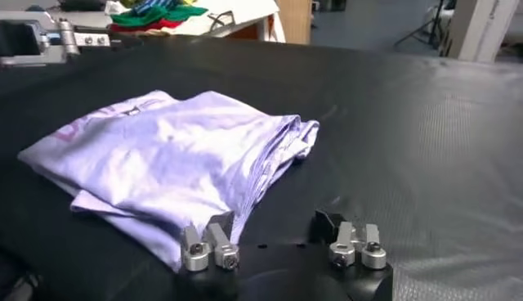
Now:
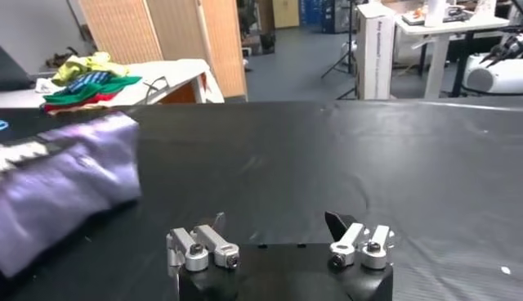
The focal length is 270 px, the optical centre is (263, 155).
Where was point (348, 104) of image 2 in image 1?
[460, 63]
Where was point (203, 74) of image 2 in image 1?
[270, 17]
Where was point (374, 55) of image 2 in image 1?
[486, 16]
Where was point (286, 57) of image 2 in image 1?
[358, 17]
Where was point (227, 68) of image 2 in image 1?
[292, 19]
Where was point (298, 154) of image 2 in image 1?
[390, 112]
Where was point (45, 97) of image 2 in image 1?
[112, 17]
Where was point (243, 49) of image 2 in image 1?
[312, 2]
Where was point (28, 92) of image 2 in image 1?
[98, 14]
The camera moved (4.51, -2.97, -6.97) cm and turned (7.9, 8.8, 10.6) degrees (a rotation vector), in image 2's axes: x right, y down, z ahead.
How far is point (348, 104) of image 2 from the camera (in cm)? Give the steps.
Match in image 1: (460, 63)
Lens distortion: small
Corrected for the turn = (460, 63) rotated by (-7.9, -8.8, -10.6) degrees = (382, 82)
Parallax in x = 382 - 348 = 34 px
Pixels from centre = 382 - 263 = 119 px
Depth = (focal length * move right - pixels from centre * move ahead) / parallax = (270 * 4.51 - 119 * (-6.97)) / 34 = (1217.7 - (-829.43)) / 34 = 2047.13 / 34 = 60.2 cm
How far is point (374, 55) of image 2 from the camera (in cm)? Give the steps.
Match in image 1: (486, 16)
Lens distortion: small
Corrected for the turn = (486, 16) rotated by (-7.9, -8.8, -10.6) degrees = (392, 42)
Parallax in x = 392 - 374 = 18 px
Pixels from centre = 392 - 263 = 129 px
Depth = (focal length * move right - pixels from centre * move ahead) / parallax = (270 * 4.51 - 129 * (-6.97)) / 18 = (1217.7 - (-899.13)) / 18 = 2116.83 / 18 = 117.6 cm
